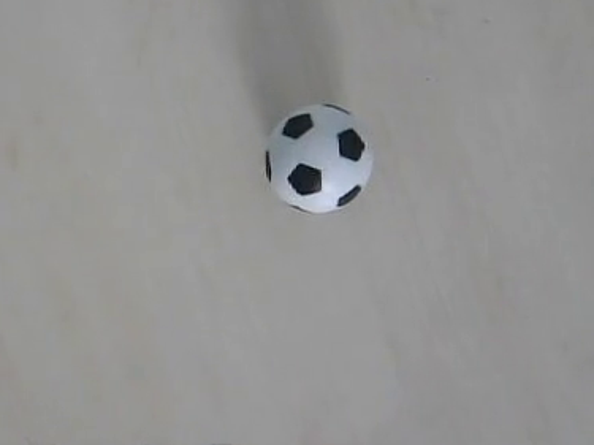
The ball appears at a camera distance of 0.246 m.
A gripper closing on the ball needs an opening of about 0.033 m.
